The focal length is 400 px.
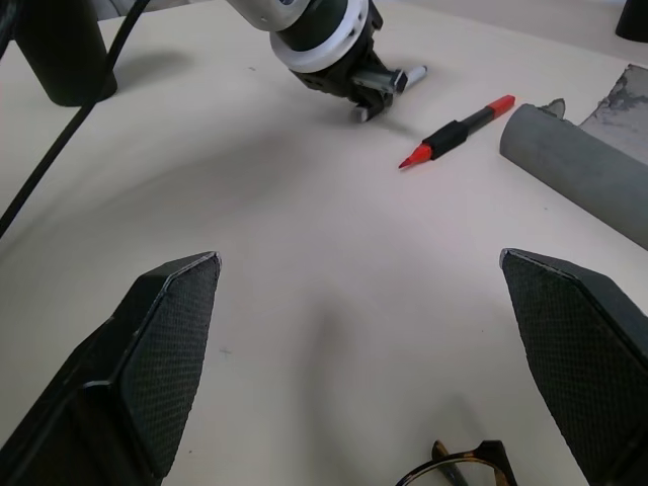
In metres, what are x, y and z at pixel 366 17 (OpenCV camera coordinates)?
(0.029, -0.140, 0.249)

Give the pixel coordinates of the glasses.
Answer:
(486, 448)

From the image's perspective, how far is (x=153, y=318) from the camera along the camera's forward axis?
0.065 metres

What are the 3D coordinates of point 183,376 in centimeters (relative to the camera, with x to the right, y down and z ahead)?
(-2.6, 2.5, 7.6)

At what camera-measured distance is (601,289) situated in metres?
0.069

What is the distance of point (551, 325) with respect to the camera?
7.8cm

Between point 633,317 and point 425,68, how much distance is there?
0.345 meters

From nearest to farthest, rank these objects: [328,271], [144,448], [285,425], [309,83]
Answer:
[144,448]
[285,425]
[328,271]
[309,83]

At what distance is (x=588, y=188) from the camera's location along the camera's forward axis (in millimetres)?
225

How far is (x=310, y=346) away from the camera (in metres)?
0.172

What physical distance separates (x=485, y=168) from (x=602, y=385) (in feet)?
0.721

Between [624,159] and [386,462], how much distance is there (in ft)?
0.649

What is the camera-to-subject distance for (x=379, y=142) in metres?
0.288

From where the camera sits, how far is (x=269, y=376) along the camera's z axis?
16.3 cm

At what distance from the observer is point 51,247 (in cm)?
22.3

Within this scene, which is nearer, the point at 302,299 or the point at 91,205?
the point at 302,299

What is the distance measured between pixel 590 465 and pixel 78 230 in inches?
9.94

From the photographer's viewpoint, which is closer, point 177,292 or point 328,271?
point 177,292
